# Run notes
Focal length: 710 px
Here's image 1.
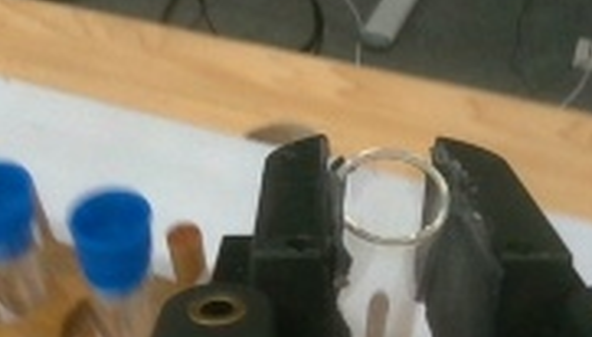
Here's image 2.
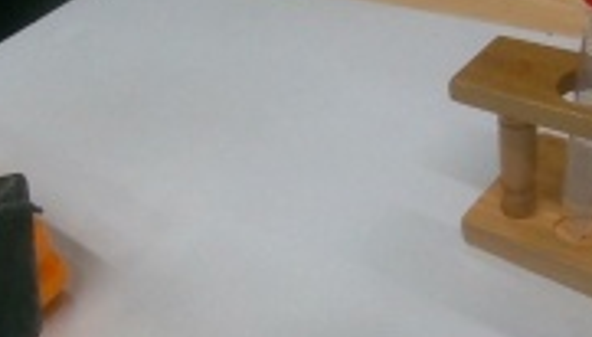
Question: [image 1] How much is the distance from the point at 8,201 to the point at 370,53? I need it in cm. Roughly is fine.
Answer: About 133cm

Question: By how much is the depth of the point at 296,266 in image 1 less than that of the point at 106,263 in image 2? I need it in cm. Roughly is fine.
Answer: 28cm

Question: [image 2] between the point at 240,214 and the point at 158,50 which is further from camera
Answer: The point at 158,50

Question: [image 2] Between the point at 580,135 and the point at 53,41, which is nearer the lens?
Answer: The point at 580,135

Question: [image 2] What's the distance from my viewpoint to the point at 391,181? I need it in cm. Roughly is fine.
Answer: About 35cm

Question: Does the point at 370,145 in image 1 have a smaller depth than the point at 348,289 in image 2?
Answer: Nope

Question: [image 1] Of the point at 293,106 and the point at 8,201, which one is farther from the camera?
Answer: The point at 293,106

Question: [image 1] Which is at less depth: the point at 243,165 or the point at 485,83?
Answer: The point at 243,165

